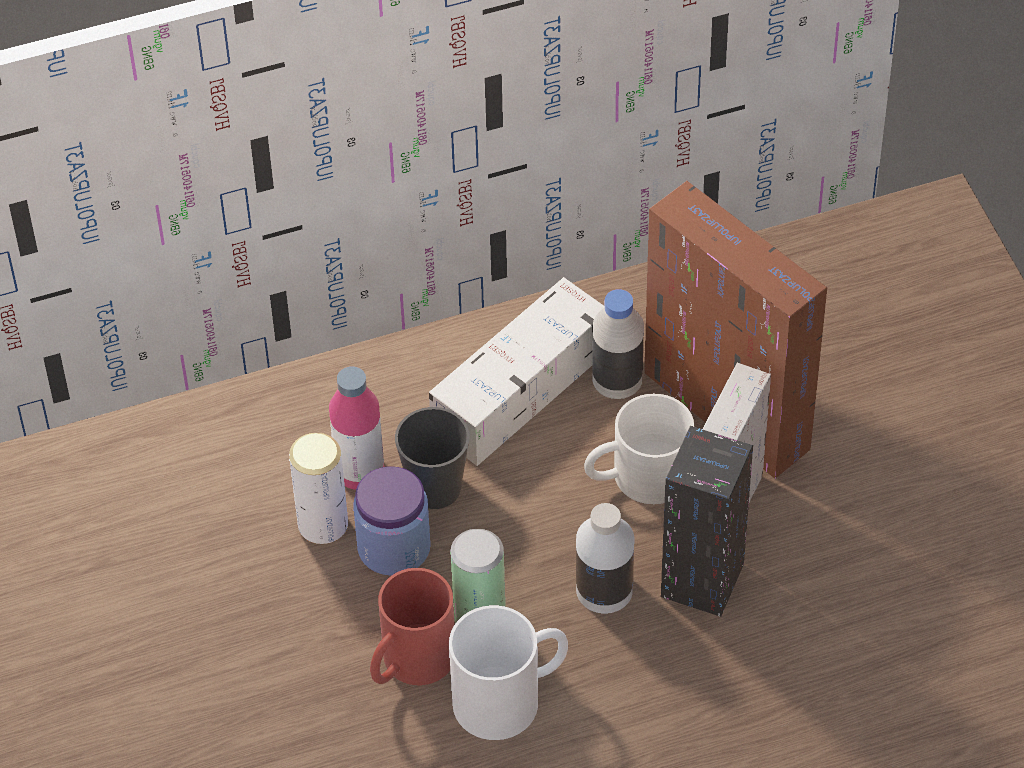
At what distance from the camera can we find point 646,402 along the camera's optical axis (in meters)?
3.262

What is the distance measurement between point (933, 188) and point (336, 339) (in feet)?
2.467

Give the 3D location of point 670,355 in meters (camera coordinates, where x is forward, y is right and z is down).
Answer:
(3.308, 0.170, -0.031)

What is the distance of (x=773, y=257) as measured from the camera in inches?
122.63

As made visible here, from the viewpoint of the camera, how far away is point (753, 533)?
3249 millimetres

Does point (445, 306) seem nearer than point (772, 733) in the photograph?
No

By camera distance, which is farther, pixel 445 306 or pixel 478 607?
pixel 445 306

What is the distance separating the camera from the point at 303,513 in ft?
10.530

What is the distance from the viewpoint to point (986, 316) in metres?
3.419

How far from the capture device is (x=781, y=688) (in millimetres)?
3134

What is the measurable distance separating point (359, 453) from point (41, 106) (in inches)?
19.80

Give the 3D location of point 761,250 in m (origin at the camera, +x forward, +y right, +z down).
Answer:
(3.120, 0.252, -0.135)

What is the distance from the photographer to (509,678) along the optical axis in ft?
9.894

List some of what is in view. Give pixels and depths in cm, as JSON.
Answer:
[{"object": "bottle", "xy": [618, 347], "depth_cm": 328.6}, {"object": "jar", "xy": [391, 520], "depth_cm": 314.5}]

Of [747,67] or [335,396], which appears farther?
[747,67]

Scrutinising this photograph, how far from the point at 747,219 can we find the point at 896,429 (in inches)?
23.48

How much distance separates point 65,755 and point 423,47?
88.0cm

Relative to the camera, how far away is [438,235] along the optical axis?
3674 millimetres
